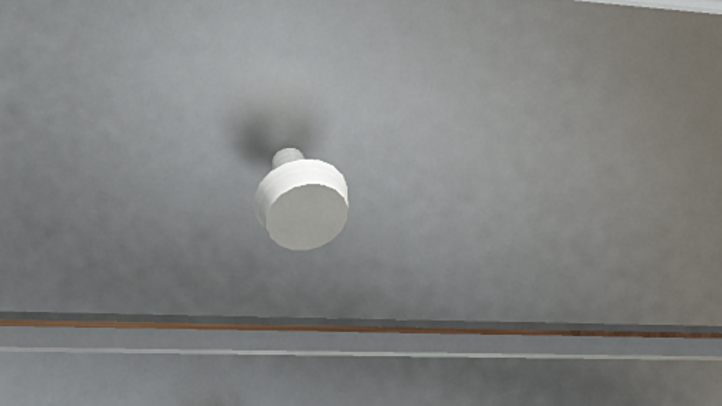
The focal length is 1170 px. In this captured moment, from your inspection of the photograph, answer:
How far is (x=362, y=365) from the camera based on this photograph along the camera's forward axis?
0.416m

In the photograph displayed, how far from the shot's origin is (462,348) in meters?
0.428

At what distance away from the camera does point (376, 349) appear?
0.416 metres

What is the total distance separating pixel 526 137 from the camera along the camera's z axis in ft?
1.220

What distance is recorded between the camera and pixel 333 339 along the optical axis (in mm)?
415

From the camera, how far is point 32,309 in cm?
36.5

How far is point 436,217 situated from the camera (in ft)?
1.256

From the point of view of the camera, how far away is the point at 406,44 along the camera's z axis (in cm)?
34.0

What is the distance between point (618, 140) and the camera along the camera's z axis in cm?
38.2
